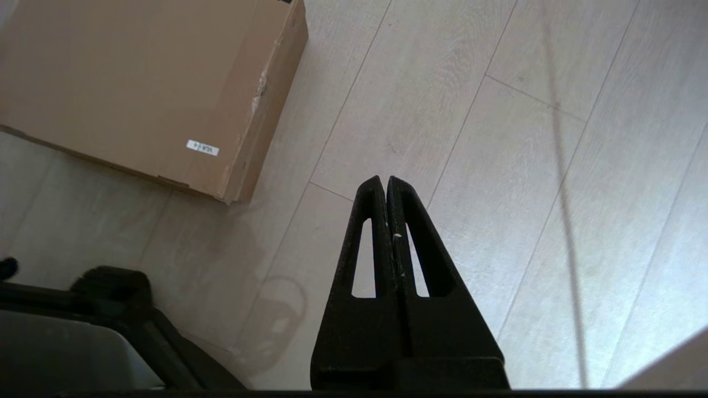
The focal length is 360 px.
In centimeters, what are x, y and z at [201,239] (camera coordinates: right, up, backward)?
(-25.4, -6.5, -59.0)

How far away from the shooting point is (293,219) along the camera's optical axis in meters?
0.594

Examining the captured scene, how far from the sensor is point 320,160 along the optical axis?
0.598 metres

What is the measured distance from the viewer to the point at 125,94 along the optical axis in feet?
1.481

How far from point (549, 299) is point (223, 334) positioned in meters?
0.546

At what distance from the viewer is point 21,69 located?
436mm

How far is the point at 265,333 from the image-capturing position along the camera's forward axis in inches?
23.04

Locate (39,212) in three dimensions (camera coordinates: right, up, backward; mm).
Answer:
(-522, -21, -588)

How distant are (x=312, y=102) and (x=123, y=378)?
17.68 inches

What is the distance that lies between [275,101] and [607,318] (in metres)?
0.653

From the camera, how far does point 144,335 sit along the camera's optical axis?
14.29 inches

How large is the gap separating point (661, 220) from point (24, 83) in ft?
3.170

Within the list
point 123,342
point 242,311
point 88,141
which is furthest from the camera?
point 242,311

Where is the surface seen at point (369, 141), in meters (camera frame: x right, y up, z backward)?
(0.023, 0.098, -0.600)

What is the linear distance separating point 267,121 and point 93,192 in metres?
0.329

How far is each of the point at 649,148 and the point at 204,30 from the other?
731mm

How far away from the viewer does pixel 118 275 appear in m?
0.509

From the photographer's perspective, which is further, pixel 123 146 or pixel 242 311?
pixel 242 311

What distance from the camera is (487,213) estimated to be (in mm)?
602

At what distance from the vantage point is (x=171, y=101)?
45.3 cm

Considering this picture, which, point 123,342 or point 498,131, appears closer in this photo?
point 123,342

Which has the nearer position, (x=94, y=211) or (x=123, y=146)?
(x=123, y=146)

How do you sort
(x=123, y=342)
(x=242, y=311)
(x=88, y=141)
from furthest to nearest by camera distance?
1. (x=242, y=311)
2. (x=88, y=141)
3. (x=123, y=342)
